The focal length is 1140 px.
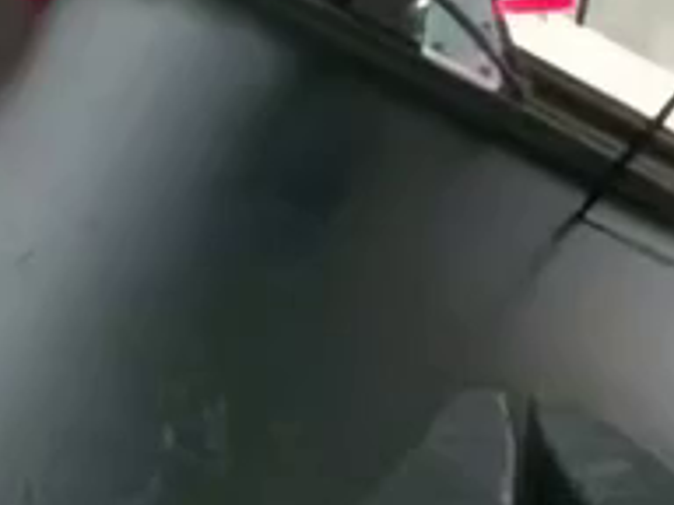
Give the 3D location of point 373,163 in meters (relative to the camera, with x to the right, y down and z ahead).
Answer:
(0.020, -0.045, 0.580)

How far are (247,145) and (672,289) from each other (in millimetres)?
254

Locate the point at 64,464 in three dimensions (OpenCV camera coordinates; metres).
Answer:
(-0.088, 0.070, 0.382)

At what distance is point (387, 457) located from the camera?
17.62 inches

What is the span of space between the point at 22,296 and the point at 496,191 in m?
0.282

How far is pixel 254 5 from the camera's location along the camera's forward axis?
632 mm

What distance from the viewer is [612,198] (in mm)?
668

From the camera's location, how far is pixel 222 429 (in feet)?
1.382

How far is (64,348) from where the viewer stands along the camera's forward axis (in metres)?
0.415

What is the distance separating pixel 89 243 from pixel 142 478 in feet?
0.351

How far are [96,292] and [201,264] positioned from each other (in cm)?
5.0

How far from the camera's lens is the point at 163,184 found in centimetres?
49.8

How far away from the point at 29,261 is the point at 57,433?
0.076 metres

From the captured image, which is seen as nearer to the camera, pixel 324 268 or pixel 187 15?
pixel 324 268

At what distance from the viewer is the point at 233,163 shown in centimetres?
53.0

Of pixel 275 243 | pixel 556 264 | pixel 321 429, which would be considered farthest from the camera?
pixel 556 264

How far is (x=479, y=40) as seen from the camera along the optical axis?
0.657m

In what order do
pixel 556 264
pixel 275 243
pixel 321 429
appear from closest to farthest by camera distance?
pixel 321 429
pixel 275 243
pixel 556 264

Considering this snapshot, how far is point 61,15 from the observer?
21.62 inches

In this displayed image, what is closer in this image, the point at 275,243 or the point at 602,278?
the point at 275,243

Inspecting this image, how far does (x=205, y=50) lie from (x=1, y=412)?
0.254 m

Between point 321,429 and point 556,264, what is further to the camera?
point 556,264

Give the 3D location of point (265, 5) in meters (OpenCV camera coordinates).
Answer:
(-0.038, -0.136, 0.632)
